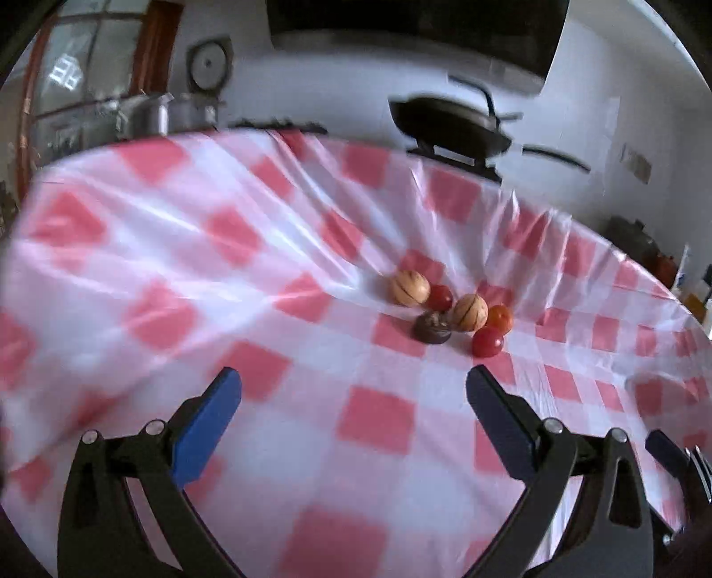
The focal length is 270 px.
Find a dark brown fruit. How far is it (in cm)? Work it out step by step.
Pixel: (433, 328)
Opposite edges: (413, 328), (450, 328)
Apparent size = 450 - 413 = 37 px
Real size ≈ 4.1 cm
Depth = focal length · real size / apparent size = 270 · 4.1 / 37 = 29.9 cm
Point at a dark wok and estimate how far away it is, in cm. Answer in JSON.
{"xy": [450, 125], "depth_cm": 45.0}
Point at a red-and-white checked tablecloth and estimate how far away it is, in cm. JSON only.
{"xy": [378, 418], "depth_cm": 20.1}
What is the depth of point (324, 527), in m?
0.121
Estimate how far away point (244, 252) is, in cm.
24.3
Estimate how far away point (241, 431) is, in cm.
16.6
